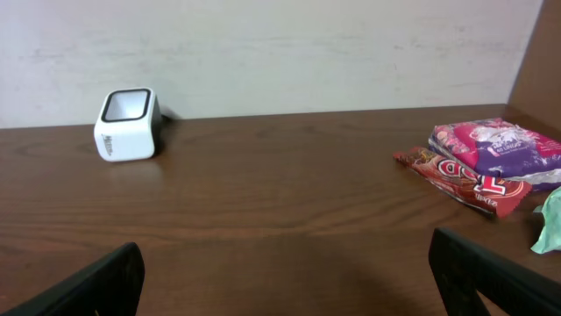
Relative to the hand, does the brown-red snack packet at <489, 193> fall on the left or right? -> right
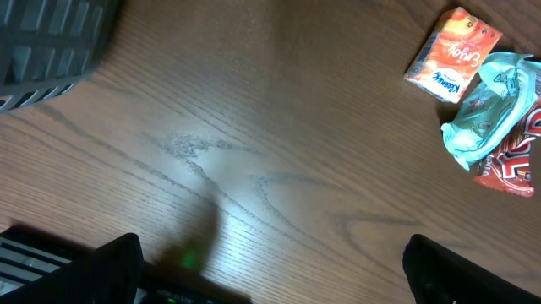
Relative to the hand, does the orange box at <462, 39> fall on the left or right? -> right
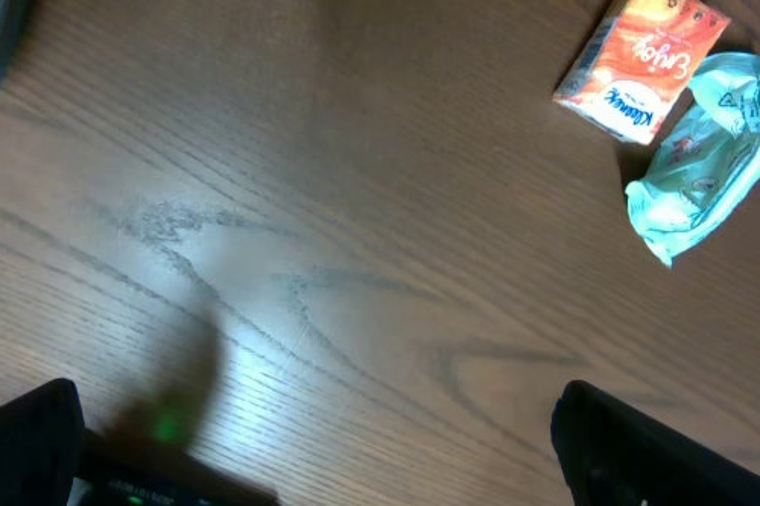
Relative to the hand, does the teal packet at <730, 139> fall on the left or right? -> right
